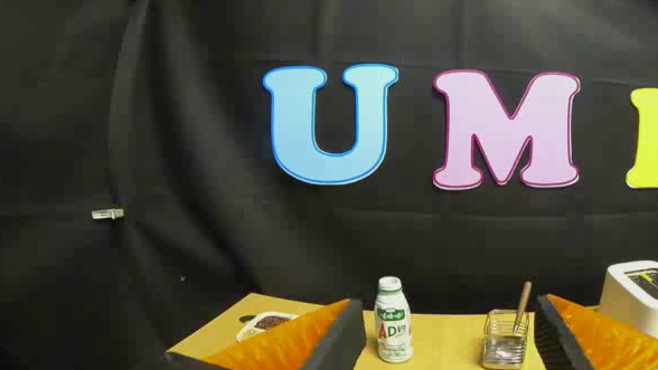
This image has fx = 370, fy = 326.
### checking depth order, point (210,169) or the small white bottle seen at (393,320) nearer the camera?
small white bottle seen at (393,320)

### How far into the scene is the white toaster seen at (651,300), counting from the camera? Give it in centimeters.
35.0

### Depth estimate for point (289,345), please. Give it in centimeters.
11.1

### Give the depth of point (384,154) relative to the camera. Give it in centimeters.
82.2

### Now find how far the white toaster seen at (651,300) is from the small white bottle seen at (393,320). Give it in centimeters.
42.2

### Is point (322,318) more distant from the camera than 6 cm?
yes

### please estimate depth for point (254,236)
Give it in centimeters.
93.1

